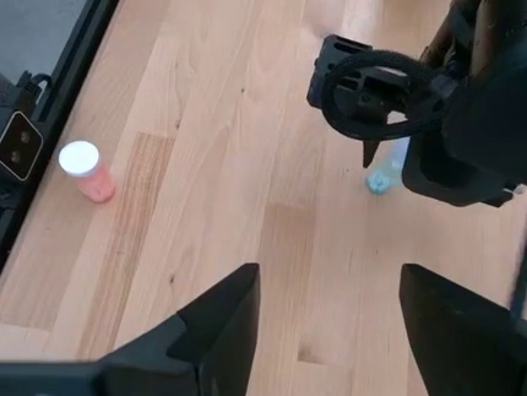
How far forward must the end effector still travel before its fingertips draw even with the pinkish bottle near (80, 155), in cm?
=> 18.3
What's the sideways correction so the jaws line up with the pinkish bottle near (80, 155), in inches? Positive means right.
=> -6.5
